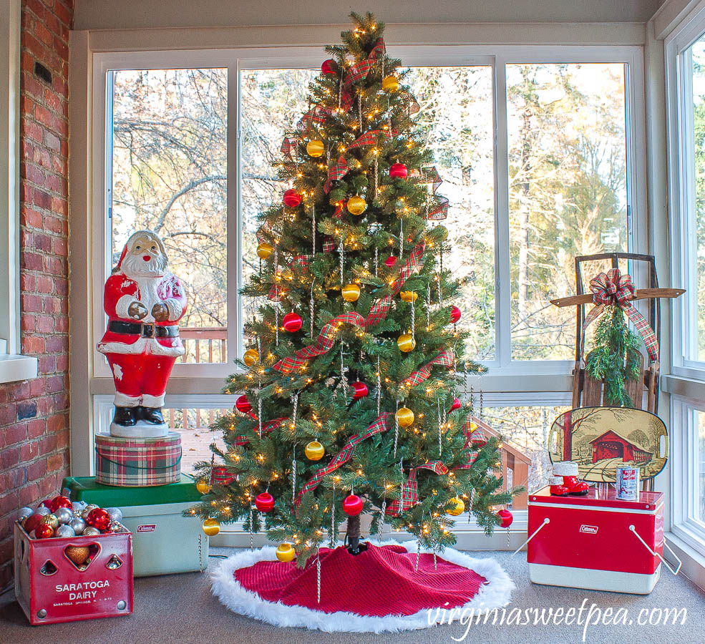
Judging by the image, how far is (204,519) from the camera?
240 cm

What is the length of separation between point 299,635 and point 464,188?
2.11 metres

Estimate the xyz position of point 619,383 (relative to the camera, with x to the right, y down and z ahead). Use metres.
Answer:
(1.18, 0.27, 2.81)

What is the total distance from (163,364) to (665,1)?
280 cm

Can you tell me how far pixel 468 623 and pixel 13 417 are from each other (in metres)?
1.92

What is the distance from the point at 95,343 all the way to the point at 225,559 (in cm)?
121

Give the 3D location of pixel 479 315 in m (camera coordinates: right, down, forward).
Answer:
(0.62, -0.03, 3.10)

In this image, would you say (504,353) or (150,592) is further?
(504,353)

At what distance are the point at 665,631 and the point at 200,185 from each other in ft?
8.81

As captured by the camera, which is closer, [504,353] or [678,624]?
[678,624]

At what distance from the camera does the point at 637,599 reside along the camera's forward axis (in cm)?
237

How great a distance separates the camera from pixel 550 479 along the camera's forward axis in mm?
2795

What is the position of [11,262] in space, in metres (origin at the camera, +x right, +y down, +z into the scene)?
(-1.39, -0.24, 2.58)

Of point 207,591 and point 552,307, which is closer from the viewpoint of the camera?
point 207,591

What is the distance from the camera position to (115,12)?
3.09m

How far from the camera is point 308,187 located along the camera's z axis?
7.72ft

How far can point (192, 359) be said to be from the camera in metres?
3.11

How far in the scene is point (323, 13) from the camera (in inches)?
121

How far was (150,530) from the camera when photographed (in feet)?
8.57

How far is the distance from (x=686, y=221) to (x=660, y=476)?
1.20 m

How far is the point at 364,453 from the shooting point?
2.17 metres
